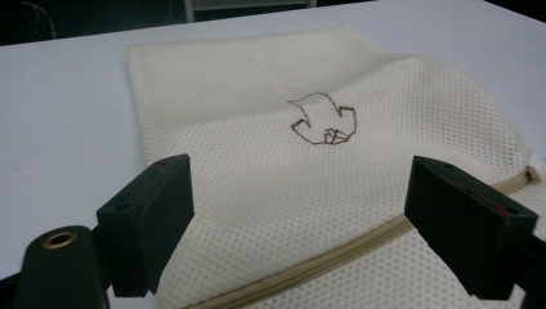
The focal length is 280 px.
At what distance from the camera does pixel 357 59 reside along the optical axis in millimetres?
333

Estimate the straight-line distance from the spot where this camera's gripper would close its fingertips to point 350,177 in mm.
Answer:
110

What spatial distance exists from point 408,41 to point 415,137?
0.689 ft

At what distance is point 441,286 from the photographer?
0.156 metres

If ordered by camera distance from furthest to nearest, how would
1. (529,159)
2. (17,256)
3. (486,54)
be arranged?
(486,54)
(529,159)
(17,256)

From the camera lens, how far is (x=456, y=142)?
0.239 meters

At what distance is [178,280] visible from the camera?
15.0cm

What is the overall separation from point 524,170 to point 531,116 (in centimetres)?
9.8

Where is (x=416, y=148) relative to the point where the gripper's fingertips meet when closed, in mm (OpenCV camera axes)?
(112, -11, 123)

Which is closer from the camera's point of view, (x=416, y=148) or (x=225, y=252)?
(x=225, y=252)

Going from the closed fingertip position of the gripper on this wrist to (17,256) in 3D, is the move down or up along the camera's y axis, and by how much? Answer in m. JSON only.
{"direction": "down", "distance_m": 0.051}

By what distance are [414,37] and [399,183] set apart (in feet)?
0.939

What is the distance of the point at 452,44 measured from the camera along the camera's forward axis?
15.38 inches

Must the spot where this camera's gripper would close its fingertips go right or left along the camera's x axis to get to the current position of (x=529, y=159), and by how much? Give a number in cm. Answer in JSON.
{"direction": "right", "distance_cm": 20.3}

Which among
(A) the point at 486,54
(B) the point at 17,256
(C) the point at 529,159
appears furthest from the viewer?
(A) the point at 486,54

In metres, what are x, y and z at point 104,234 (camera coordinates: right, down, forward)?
(-0.039, 0.019, 0.064)

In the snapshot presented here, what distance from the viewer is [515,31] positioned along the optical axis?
444 mm

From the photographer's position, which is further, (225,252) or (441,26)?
(441,26)

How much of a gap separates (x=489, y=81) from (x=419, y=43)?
0.105 m

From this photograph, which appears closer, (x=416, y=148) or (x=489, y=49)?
(x=416, y=148)

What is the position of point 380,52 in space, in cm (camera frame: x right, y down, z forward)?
(13.8, -12.9, 35.1)

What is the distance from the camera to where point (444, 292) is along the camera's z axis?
154 mm

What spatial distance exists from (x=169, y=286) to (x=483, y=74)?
40.2 centimetres

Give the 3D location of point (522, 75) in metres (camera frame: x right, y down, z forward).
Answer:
(0.308, -0.097, 0.340)

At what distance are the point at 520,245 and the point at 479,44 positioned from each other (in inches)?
17.67

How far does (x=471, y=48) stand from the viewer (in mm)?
386

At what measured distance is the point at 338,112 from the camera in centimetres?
25.9
